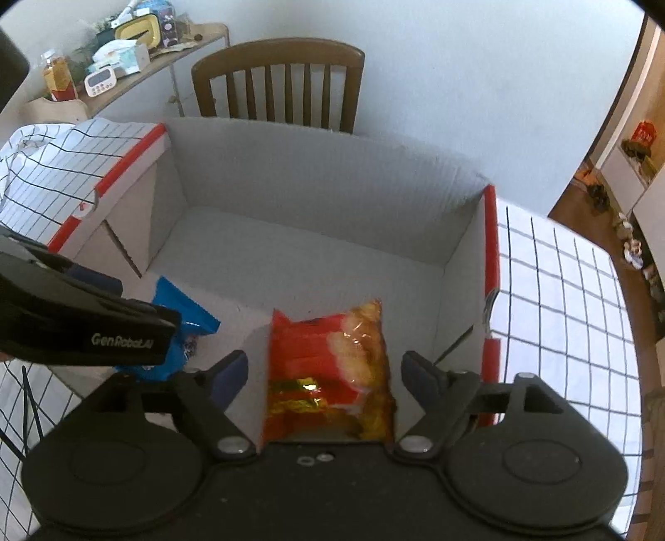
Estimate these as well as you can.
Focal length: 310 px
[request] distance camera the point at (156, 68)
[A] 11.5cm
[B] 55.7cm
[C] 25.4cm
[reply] B
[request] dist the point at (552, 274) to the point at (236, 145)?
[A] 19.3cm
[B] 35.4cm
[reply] B
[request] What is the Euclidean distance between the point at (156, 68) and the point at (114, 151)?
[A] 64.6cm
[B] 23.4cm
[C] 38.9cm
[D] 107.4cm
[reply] C
